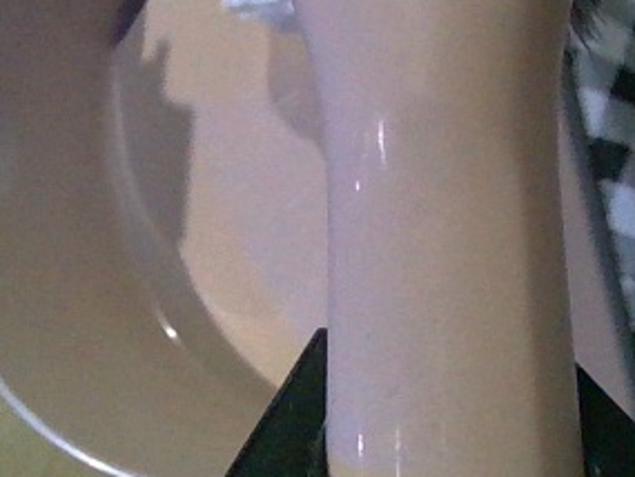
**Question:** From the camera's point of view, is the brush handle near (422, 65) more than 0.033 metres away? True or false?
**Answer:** True.

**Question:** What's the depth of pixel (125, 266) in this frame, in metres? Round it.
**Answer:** ~0.27 metres.

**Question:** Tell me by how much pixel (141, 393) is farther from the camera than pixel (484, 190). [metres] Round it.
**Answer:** ~0.16 metres.

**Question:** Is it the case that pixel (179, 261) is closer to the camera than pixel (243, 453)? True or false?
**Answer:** False.

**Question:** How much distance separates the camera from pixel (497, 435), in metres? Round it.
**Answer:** ~0.08 metres.

